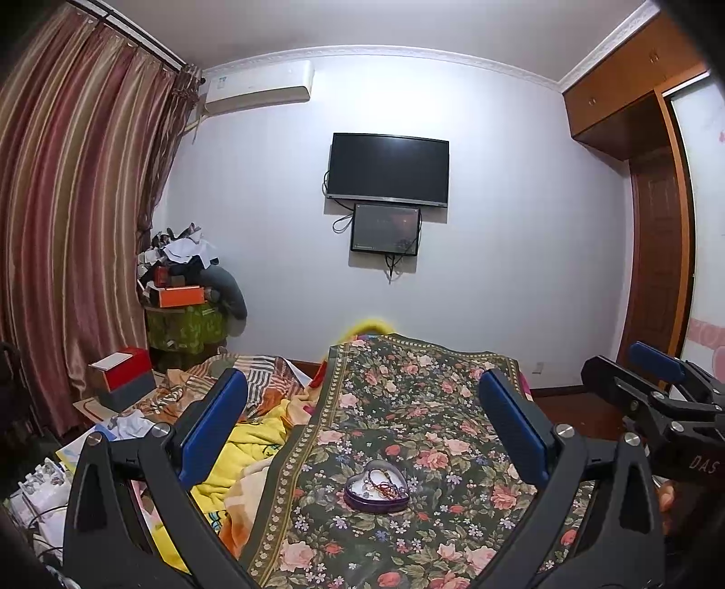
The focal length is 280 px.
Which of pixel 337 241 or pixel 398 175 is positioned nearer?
pixel 398 175

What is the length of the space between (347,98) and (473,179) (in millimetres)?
996

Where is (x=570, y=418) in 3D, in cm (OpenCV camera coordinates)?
(144.6, 88.9, 140.1)

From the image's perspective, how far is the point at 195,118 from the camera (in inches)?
63.32

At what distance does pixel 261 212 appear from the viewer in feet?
5.494

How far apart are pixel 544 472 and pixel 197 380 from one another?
1073 millimetres

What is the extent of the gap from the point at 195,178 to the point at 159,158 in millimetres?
345

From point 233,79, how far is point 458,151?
1.704m

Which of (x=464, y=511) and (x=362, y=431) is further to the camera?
(x=362, y=431)

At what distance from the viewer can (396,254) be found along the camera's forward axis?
1.602 m

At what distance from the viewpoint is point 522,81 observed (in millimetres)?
1427

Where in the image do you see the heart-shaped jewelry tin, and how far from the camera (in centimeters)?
(377,487), 35.3 centimeters

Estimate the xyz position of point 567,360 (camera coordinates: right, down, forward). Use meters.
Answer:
(1.564, 0.526, 1.676)

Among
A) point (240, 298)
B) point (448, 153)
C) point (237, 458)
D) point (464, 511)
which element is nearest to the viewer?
point (464, 511)

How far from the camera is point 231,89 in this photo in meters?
1.443

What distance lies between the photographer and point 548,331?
1658 mm

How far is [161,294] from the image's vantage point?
1221 millimetres

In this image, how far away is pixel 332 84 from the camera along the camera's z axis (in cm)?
153.8
